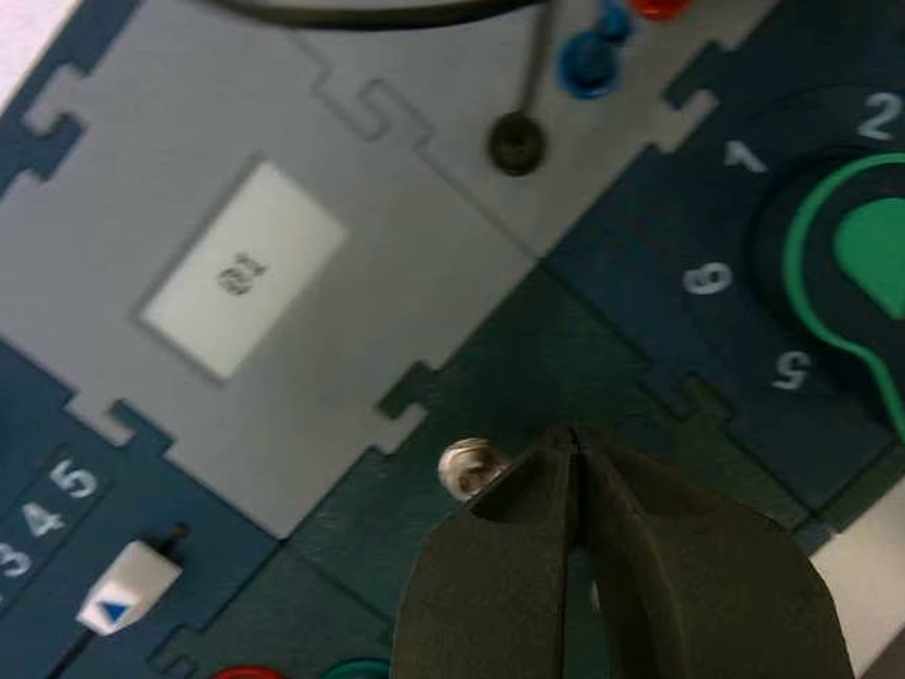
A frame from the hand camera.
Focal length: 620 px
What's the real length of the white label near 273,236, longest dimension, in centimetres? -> 4.9
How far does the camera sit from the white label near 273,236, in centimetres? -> 14.2
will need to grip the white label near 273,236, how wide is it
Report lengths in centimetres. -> 2.5
